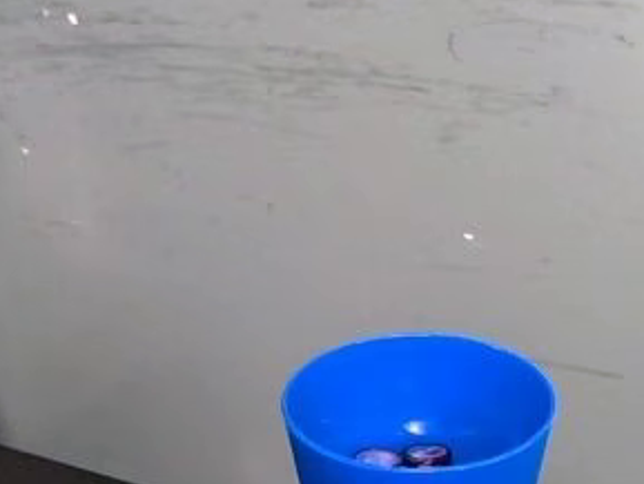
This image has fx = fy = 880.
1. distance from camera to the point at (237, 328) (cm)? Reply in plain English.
In this image, the depth of the point at (237, 328) is roughly 76.0cm.
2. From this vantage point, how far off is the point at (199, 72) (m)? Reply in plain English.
Looking through the camera, the point at (199, 72) is about 0.672m away.
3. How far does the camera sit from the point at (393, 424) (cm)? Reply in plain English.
The point at (393, 424) sits 24.0cm from the camera.
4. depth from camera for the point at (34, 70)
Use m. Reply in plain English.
Relative to the camera, the point at (34, 70) sits at a depth of 0.745m.
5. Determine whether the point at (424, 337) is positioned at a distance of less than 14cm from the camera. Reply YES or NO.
NO.
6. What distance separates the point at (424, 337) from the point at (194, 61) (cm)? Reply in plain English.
Between the point at (424, 337) and the point at (194, 61), the distance is 47.4cm.
